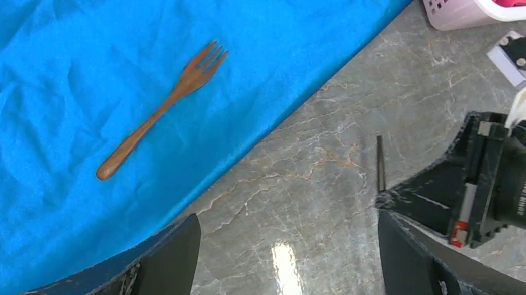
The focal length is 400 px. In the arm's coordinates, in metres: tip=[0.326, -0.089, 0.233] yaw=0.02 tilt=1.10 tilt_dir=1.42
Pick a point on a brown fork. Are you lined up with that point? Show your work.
Brown fork: at (202, 67)
Going straight down, the gripper lands at: (214, 241)
Gap right in the image ≈ -0.018 m
Gap up in the image ≈ 0.162 m
Image right, in the arm's axes = (cos(yaw), sin(yaw)) = (cos(0.02), sin(0.02)) = (1.000, 0.020)
Image up, in the arm's axes = (-sin(yaw), cos(yaw)) = (-0.020, 1.000)
Move = gap right × image right + gap up × image up = -0.018 × (1.000, 0.020) + 0.162 × (-0.020, 1.000) = (-0.021, 0.162) m
New position = tip + move = (0.326, -0.089) + (-0.021, 0.162) = (0.305, 0.073) m
Length of the move = √((-0.021)² + 0.162²) = 0.163 m
Lined up (within 0.02 m)? 0.163 ≥ 0.02, so no
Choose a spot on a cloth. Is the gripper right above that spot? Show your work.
Cloth: at (86, 22)
Going straight down, the gripper lands at: (214, 241)
Gap right in the image ≈ -0.119 m
Gap up in the image ≈ 0.189 m
Image right, in the arm's axes = (cos(yaw), sin(yaw)) = (cos(0.02), sin(0.02)) = (1.000, 0.020)
Image up, in the arm's axes = (-sin(yaw), cos(yaw)) = (-0.020, 1.000)
Move = gap right × image right + gap up × image up = -0.119 × (1.000, 0.020) + 0.189 × (-0.020, 1.000) = (-0.123, 0.187) m
New position = tip + move = (0.326, -0.089) + (-0.123, 0.187) = (0.203, 0.098) m
Length of the move = √((-0.123)² + 0.187²) = 0.224 m
Lined up (within 0.02 m)? 0.224 ≥ 0.02, so no
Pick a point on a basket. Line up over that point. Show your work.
Basket: at (458, 2)
Going straight down, the gripper lands at: (214, 241)
Gap right in the image ≈ 0.230 m
Gap up in the image ≈ 0.240 m
Image right, in the arm's axes = (cos(yaw), sin(yaw)) = (cos(0.02), sin(0.02)) = (1.000, 0.020)
Image up, in the arm's axes = (-sin(yaw), cos(yaw)) = (-0.020, 1.000)
Move = gap right × image right + gap up × image up = 0.230 × (1.000, 0.020) + 0.240 × (-0.020, 1.000) = (0.225, 0.245) m
New position = tip + move = (0.326, -0.089) + (0.225, 0.245) = (0.551, 0.156) m
Length of the move = √(0.225² + 0.245²) = 0.333 m
Lined up before the move (within 0.02 m)? 0.333 ≥ 0.02, so no
